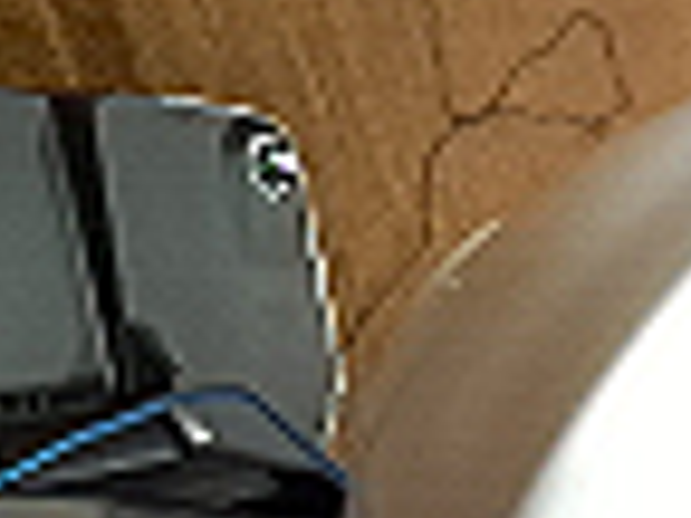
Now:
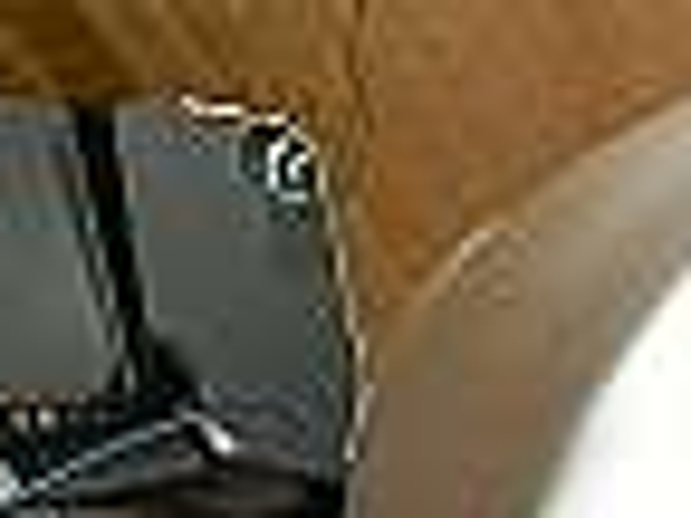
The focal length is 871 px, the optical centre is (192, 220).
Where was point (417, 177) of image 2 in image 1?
hidden
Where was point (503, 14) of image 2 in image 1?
hidden
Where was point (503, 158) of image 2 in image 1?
hidden
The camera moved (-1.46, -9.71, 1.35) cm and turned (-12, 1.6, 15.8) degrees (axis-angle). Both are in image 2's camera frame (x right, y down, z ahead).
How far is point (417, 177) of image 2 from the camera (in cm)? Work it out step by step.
Same point in image 1: hidden, so can't triangulate
Estimated depth ≈ 136.1 cm
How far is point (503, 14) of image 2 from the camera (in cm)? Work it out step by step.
Same point in image 1: hidden, so can't triangulate
Estimated depth ≈ 157.2 cm
